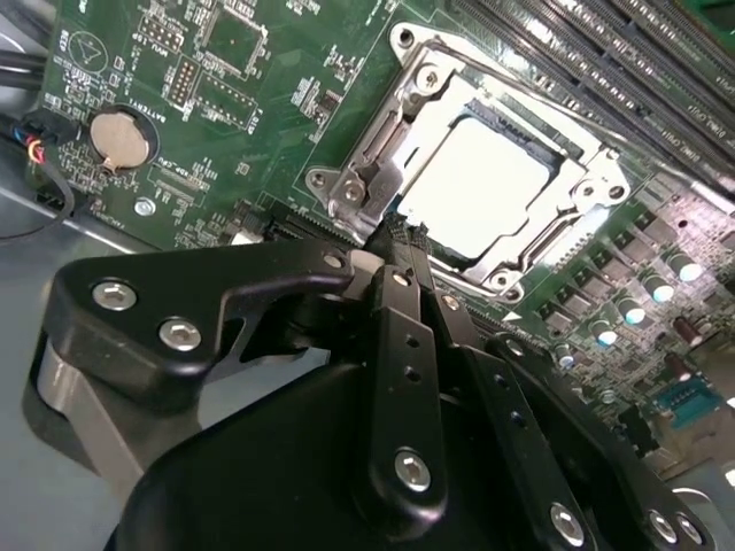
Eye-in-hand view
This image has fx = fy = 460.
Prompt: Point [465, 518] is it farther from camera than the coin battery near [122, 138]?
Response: No

